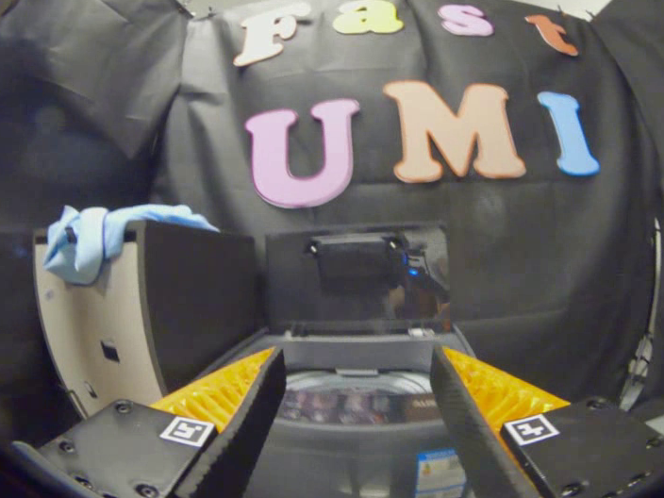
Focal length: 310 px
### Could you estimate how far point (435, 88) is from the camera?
Approx. 63.0 centimetres.

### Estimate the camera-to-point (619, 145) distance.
Approx. 52.9 centimetres.

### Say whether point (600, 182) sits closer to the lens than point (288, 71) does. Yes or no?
Yes.

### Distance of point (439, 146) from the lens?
Approx. 62.8 centimetres.

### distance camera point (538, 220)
Approx. 59.6 centimetres.

